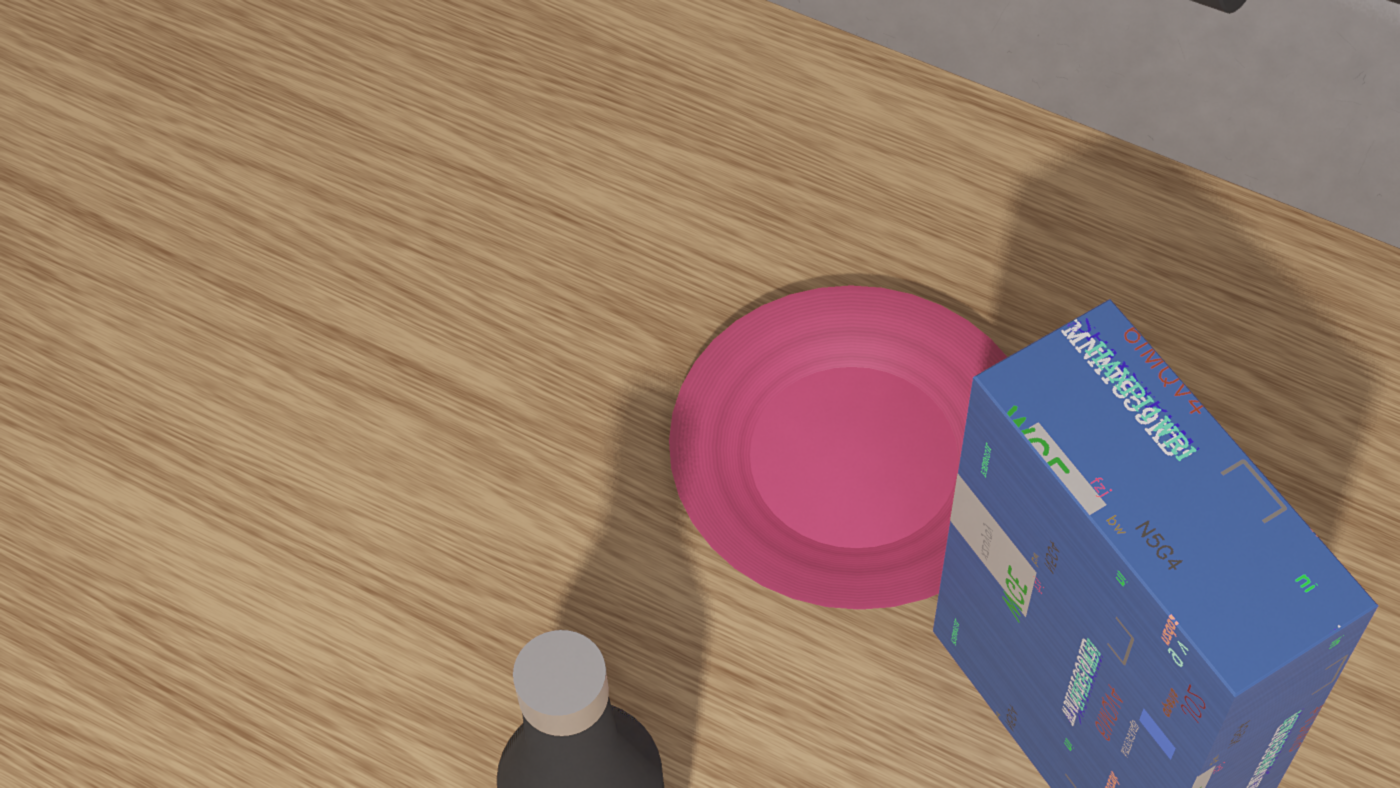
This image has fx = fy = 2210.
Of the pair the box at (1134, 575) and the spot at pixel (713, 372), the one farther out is the spot at pixel (713, 372).
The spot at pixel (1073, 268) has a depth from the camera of 106.8 cm.
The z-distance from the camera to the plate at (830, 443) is 101.7 cm.
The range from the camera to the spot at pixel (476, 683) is 96.4 cm.
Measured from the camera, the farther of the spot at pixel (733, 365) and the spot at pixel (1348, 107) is the spot at pixel (1348, 107).
